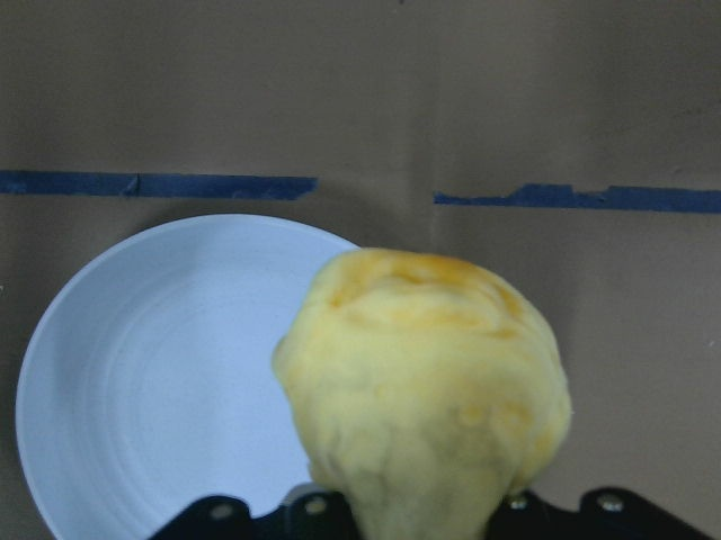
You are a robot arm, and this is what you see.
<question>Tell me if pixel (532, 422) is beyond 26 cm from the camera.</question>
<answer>No</answer>
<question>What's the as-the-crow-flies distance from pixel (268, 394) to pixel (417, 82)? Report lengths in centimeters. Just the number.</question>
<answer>15.6</answer>
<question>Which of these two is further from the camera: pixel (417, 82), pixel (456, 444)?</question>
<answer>pixel (417, 82)</answer>
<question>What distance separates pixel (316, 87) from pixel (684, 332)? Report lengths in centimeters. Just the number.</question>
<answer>20.0</answer>
